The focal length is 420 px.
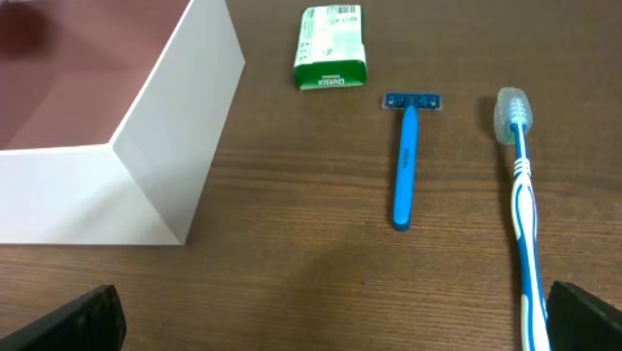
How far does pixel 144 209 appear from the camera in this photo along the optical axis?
0.24 m

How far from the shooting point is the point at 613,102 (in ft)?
0.94

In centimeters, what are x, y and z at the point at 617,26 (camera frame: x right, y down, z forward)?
(25.9, -12.5, 33.7)

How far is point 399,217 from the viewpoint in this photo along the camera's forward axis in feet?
0.80

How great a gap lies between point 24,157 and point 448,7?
1.193 feet

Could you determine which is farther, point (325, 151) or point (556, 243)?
point (325, 151)

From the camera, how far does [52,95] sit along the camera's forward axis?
1.311 feet

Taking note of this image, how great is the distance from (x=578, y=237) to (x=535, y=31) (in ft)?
0.67

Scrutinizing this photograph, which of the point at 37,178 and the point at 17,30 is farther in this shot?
the point at 17,30

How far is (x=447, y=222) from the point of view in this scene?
0.25 meters

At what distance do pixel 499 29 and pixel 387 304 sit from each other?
0.27 metres

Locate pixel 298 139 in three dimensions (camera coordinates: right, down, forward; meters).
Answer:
(-0.009, -0.027, 0.312)

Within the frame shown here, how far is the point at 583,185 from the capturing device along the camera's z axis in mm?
249

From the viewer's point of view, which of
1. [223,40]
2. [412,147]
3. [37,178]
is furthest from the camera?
[223,40]

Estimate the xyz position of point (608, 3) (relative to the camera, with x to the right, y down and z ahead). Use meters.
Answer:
(0.268, -0.155, 0.360)

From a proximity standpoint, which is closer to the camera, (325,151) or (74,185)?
(74,185)

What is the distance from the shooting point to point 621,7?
353 mm

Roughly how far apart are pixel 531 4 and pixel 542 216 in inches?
9.42

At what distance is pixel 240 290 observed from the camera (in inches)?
9.58

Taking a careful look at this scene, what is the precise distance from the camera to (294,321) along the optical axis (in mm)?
227

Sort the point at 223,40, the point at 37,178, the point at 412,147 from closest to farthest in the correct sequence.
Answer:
the point at 37,178 → the point at 412,147 → the point at 223,40

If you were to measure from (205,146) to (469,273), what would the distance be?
0.632ft

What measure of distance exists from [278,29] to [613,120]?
0.973 feet
